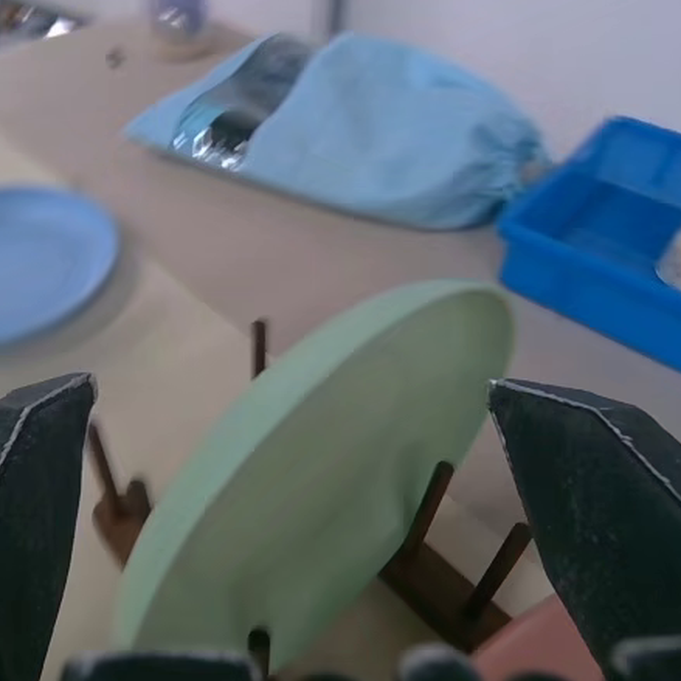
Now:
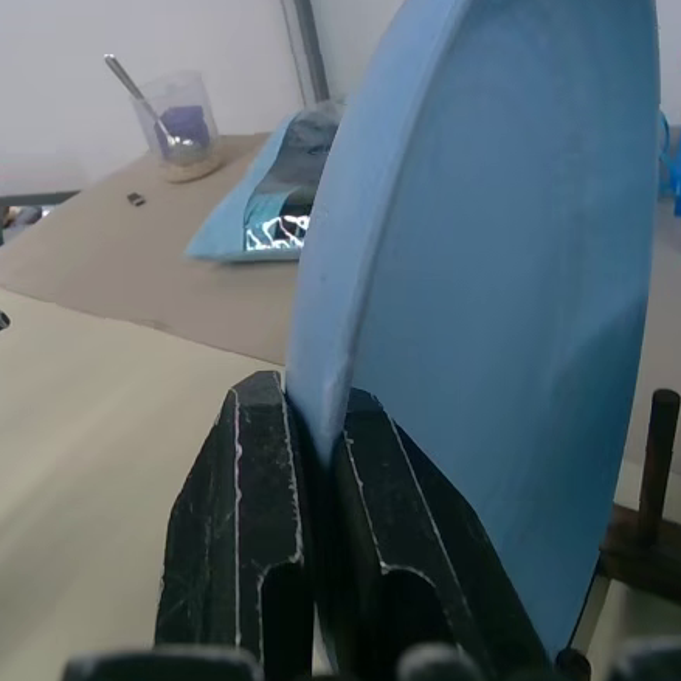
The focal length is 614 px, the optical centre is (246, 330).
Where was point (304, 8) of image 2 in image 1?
out of view
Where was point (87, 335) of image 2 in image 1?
[12, 174]
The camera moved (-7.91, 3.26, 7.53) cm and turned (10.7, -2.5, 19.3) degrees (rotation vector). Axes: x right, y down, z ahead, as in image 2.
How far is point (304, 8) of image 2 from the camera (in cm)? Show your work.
Same point in image 1: out of view, so can't triangulate
Depth by eye ≈ 87.3 cm
